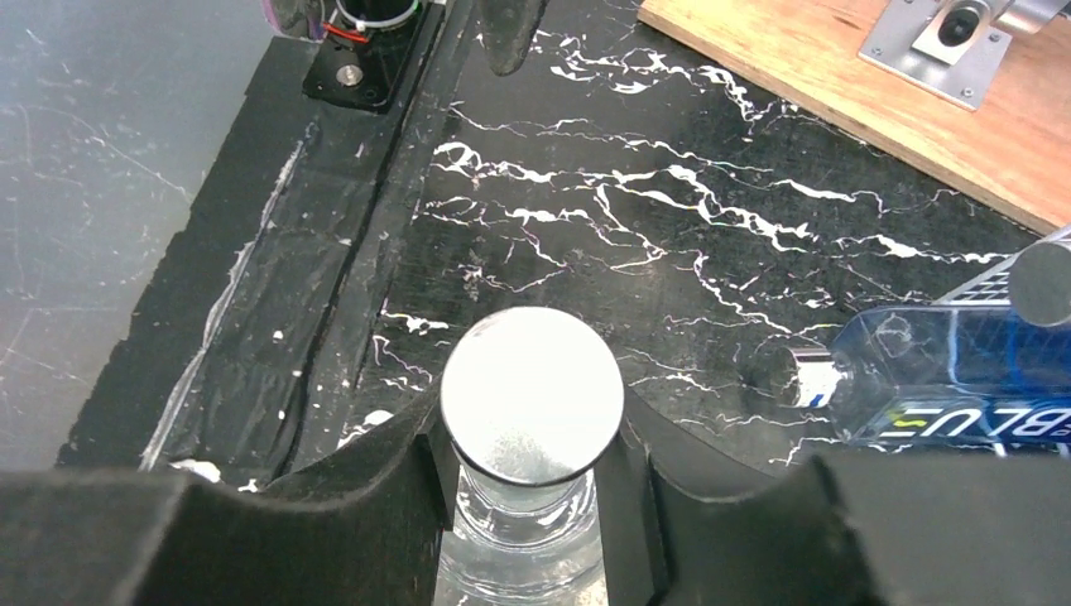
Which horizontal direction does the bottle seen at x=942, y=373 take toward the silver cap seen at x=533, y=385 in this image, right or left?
left
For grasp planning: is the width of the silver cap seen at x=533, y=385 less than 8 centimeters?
yes
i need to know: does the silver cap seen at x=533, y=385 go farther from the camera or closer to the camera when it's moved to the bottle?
farther
